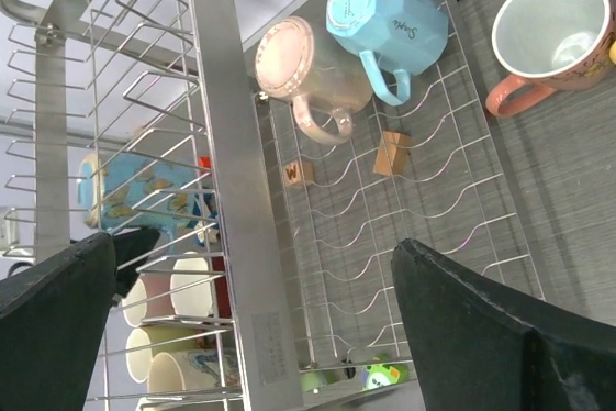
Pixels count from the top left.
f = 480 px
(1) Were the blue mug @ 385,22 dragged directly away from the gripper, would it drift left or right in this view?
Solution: Right.
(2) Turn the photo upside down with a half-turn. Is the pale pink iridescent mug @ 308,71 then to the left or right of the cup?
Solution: Right.
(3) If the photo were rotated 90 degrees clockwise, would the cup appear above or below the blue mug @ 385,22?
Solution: Below.
